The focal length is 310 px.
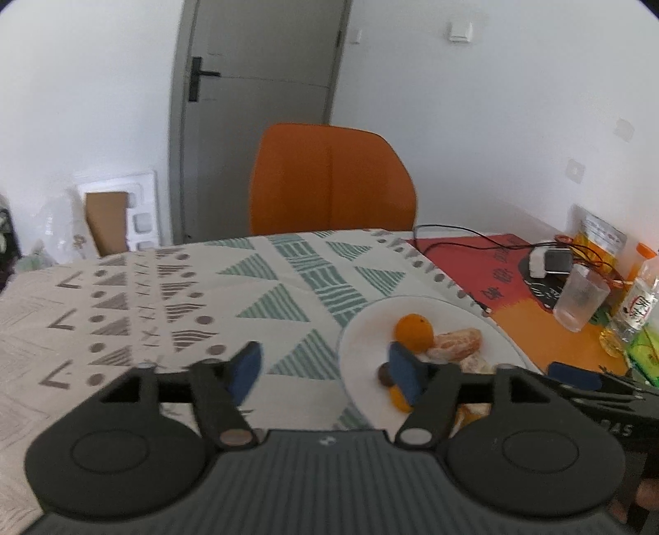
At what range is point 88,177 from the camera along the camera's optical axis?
113.7 centimetres

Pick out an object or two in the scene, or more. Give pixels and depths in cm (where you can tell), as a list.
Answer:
- bottle (636, 301)
- orange chair (331, 180): 77.6 cm
- plum (383, 374)

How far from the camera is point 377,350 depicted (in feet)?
0.970

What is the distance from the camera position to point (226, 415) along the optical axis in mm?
67

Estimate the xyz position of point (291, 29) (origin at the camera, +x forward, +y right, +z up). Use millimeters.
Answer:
(1199, -187, 1267)

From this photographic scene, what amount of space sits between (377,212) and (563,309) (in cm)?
54.0

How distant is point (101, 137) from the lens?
3.527ft

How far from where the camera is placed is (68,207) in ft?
3.327

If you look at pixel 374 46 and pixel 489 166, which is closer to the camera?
pixel 489 166

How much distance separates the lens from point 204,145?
136.6cm

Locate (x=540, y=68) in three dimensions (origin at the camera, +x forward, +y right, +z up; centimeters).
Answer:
(56.7, 61.4, 59.6)

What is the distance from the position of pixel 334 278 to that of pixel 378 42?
4.399 feet

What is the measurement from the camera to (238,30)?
1093 mm

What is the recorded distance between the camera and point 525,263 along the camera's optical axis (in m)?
0.608

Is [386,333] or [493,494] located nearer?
[493,494]

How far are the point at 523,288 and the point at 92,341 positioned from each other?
2.221ft

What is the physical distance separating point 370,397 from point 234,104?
60.14 inches

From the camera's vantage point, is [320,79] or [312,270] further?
[320,79]
